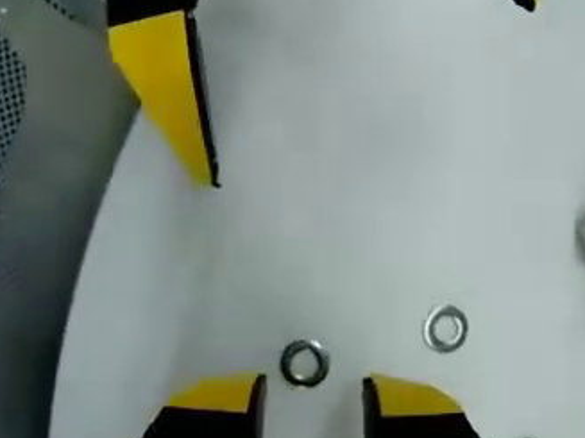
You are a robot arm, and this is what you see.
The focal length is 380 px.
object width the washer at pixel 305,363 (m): 0.02
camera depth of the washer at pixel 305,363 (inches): 5
